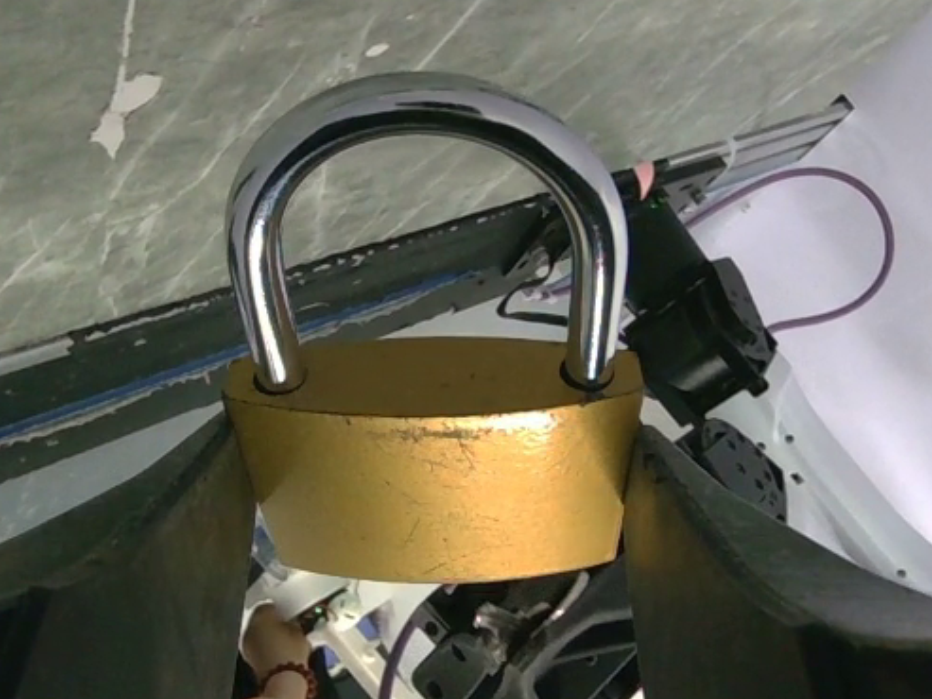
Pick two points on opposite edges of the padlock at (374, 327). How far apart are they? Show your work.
Physical size ≈ 5.5 cm
Edges: (244, 327), (617, 327)
Apparent size = 617 − 244 = 373 px
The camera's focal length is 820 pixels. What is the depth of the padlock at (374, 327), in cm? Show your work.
Distance from the camera = focal length × physical size ÷ apparent size = 820 × 5.5 ÷ 373 = 12.1 cm
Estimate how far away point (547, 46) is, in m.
0.328
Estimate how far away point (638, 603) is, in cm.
12.8
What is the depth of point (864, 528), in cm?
50.4
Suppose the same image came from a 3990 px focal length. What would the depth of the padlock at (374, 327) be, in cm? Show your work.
Distance from the camera = focal length × physical size ÷ apparent size = 3990 × 5.5 ÷ 373 = 58.8 cm
